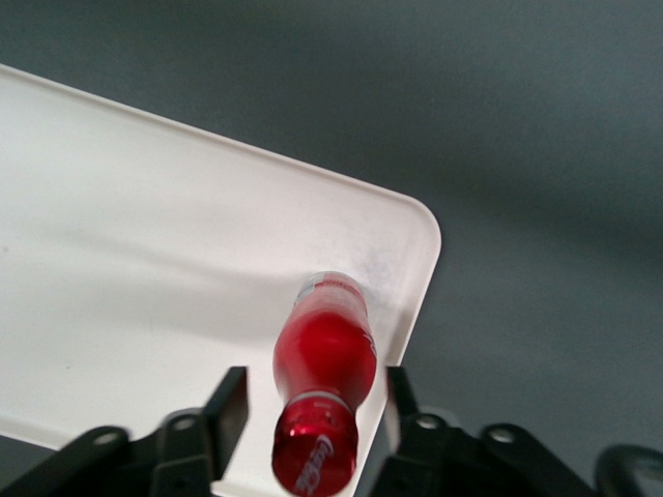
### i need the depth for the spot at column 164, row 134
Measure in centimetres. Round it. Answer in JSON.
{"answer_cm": 29}

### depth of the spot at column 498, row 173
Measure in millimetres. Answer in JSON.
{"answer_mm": 295}

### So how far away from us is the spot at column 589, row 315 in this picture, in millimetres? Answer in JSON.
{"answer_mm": 310}

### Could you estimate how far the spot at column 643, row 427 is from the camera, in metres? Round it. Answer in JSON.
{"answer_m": 0.32}

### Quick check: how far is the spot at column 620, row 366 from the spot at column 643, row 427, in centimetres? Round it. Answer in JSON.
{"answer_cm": 6}

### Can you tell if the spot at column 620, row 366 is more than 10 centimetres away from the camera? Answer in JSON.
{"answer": true}

